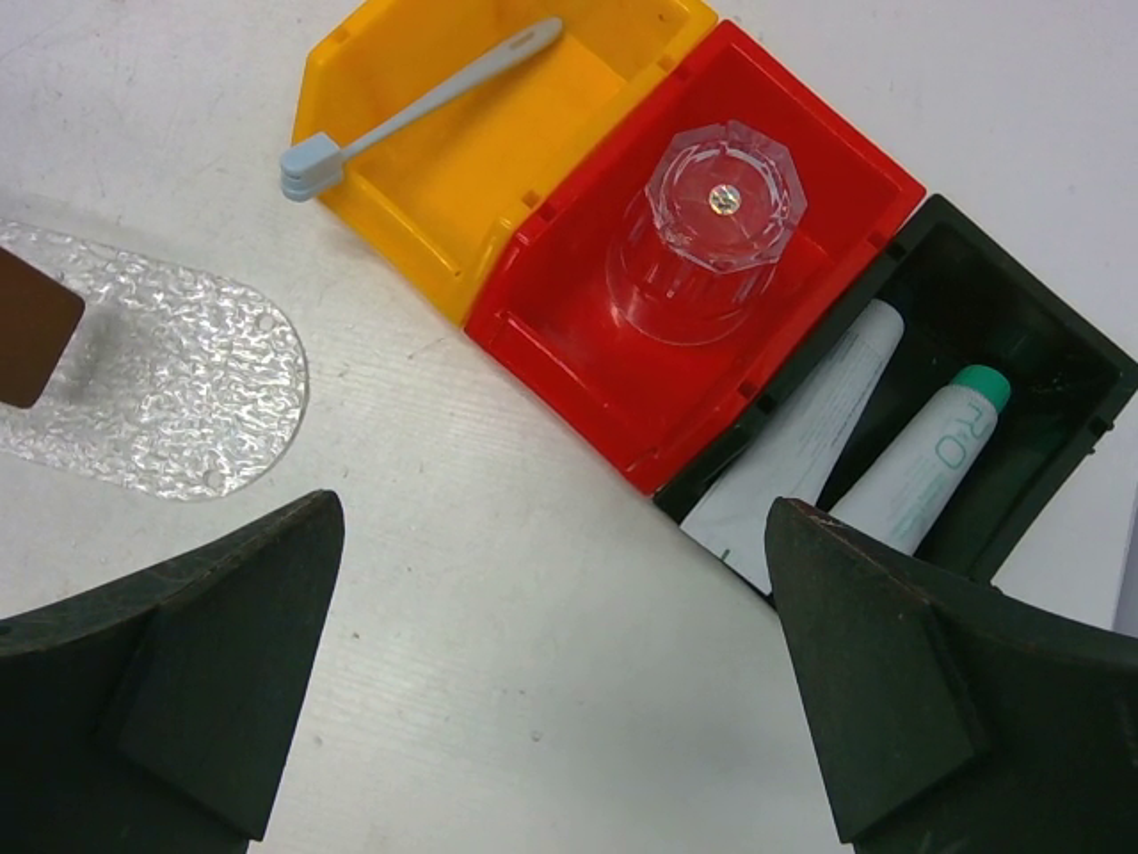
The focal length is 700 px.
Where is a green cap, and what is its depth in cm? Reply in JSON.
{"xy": [978, 378], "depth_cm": 34.5}
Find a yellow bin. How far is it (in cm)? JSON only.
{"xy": [440, 194], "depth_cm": 37.7}
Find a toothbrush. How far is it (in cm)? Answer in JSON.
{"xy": [313, 161], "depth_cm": 30.8}
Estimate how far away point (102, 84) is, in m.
0.38
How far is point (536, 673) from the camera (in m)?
0.35
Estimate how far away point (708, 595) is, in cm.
35.7
